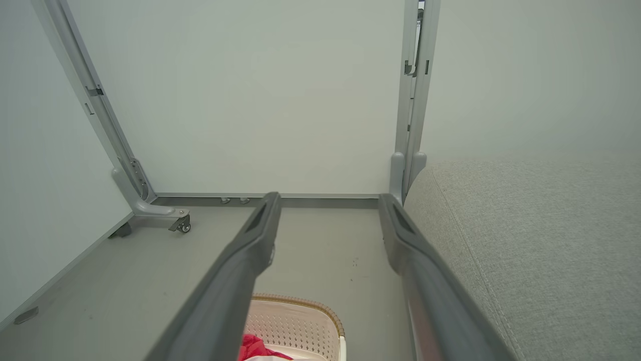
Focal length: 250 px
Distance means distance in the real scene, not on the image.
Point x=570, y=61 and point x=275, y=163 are 35 in apart.
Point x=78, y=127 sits 28 in from the camera.
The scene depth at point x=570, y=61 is 23 in.
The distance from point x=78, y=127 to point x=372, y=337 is 39 in.
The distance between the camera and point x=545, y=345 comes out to 8 in.
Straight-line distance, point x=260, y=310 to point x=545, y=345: 17 in.
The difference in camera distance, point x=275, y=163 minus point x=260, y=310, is 15 in.
